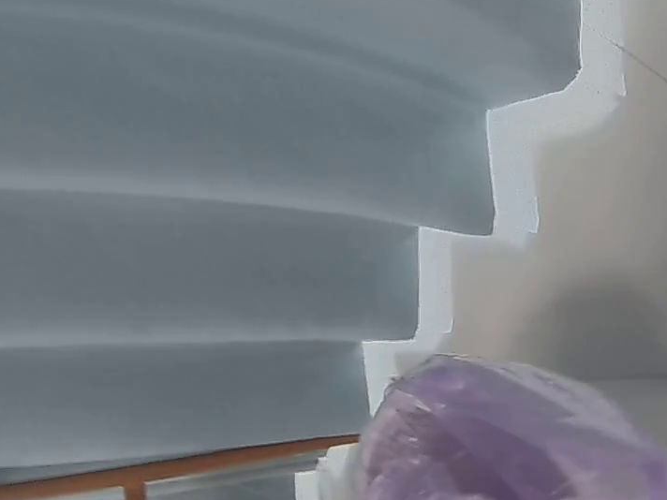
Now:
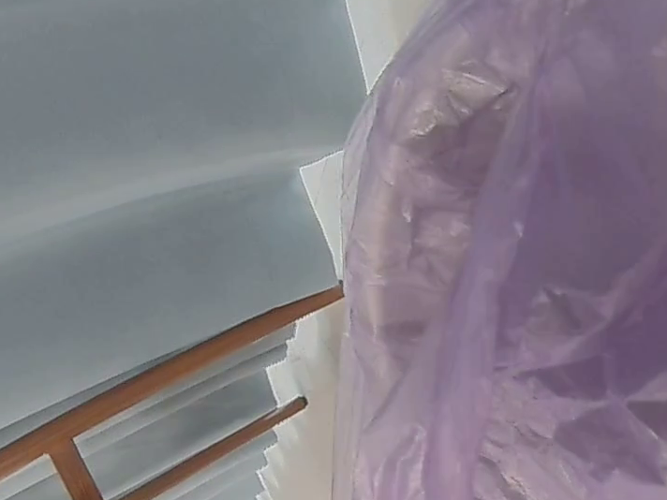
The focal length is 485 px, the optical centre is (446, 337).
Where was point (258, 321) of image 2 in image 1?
[301, 442]
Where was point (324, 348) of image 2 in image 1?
[346, 473]
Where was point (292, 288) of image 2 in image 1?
[332, 427]
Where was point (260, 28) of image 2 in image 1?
[355, 254]
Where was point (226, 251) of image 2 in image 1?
[295, 386]
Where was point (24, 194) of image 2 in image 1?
[181, 328]
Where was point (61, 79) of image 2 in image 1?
[222, 263]
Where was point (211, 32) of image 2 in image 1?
[322, 252]
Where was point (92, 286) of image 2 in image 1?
[196, 384]
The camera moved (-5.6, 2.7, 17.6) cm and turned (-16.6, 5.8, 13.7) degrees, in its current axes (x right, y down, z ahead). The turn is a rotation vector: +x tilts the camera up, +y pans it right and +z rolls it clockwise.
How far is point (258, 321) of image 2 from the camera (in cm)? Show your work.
Match in image 1: (301, 442)
Lens distortion: too large to triangulate
Depth by eye ≈ 52.6 cm
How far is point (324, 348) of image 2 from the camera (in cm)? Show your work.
Match in image 1: (346, 473)
Lens distortion: small
Corrected for the turn = (346, 473) rotated by (16.6, -5.8, -13.7) degrees = (318, 357)
Parallax in y = 357 - 348 = 9 px, too small to triangulate
Depth by eye ≈ 73.8 cm
